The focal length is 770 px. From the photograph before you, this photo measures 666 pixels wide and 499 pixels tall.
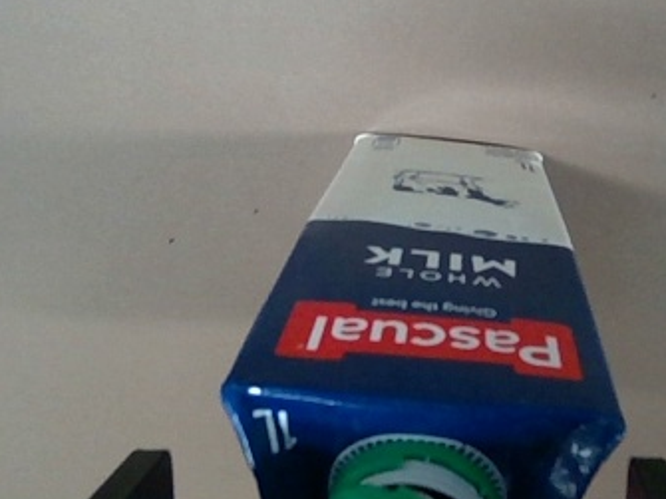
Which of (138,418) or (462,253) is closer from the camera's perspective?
(462,253)

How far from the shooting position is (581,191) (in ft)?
0.998

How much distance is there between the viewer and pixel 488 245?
7.80 inches

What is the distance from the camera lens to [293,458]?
0.458ft

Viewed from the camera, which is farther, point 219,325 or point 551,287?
point 219,325

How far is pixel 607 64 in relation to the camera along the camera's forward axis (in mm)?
283

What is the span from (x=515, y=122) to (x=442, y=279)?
14.2 centimetres

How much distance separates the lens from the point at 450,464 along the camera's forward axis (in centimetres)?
13.1

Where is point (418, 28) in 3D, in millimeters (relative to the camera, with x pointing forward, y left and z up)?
(291, -33, 85)

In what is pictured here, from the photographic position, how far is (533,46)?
0.286 metres

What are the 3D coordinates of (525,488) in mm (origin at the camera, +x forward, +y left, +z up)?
(135, -34, -42)

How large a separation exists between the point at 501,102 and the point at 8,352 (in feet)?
0.817

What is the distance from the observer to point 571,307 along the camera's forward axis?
167 millimetres

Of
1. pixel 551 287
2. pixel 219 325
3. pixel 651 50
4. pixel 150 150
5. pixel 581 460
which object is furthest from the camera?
pixel 219 325

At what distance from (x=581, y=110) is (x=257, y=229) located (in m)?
0.143

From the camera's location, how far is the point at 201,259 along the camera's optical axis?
343mm

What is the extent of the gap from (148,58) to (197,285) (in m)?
0.098

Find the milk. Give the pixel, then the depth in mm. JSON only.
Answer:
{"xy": [440, 317], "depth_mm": 160}
